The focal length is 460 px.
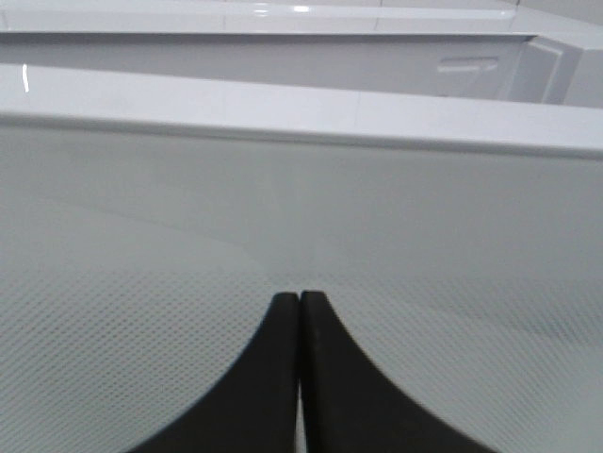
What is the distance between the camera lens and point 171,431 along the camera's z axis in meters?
0.063

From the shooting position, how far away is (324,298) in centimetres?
11.3

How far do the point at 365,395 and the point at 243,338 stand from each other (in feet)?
0.232

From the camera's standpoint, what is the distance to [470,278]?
129 millimetres

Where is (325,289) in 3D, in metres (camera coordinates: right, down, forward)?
(0.007, 0.023, 0.130)

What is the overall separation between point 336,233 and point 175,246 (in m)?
0.043

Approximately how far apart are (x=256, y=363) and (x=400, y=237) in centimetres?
5.6

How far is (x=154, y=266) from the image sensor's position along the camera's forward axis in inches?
4.99

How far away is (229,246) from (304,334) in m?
0.037

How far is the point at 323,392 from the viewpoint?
0.074 m

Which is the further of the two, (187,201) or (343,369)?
(187,201)

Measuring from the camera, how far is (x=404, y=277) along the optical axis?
12.8cm

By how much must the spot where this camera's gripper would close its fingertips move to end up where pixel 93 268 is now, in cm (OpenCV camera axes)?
(-5.6, -1.5, 0.6)

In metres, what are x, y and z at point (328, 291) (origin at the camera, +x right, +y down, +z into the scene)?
(0.008, 0.024, 0.130)

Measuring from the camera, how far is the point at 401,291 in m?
0.130

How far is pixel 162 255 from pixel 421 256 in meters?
0.070

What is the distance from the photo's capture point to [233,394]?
0.240 feet

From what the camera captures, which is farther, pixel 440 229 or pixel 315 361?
pixel 440 229

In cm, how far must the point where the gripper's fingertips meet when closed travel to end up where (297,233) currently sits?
2.4

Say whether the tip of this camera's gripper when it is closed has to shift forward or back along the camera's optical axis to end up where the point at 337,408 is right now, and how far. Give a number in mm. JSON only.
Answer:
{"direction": "back", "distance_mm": 52}

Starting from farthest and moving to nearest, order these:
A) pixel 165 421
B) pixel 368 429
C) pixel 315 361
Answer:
pixel 165 421, pixel 315 361, pixel 368 429

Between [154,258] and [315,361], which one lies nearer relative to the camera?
[315,361]

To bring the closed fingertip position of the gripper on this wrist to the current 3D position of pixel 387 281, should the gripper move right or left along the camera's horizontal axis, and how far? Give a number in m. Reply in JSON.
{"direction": "right", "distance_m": 0.024}

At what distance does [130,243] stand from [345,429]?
8.2 centimetres

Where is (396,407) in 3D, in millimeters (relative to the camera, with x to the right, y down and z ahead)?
(14, 30, 69)

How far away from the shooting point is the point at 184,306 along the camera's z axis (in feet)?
0.434

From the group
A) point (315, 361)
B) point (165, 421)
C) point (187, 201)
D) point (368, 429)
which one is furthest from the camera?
point (165, 421)
